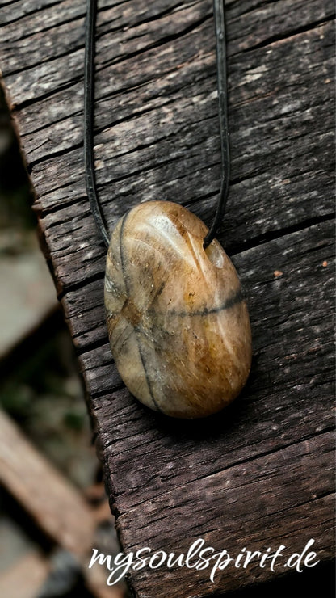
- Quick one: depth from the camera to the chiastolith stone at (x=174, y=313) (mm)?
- 147 mm
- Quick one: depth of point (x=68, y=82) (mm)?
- 167 mm
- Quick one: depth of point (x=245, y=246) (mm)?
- 158 mm
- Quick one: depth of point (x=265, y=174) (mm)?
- 159 mm
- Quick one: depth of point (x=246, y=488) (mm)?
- 149 mm
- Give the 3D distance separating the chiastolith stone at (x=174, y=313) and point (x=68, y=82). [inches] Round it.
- 2 in
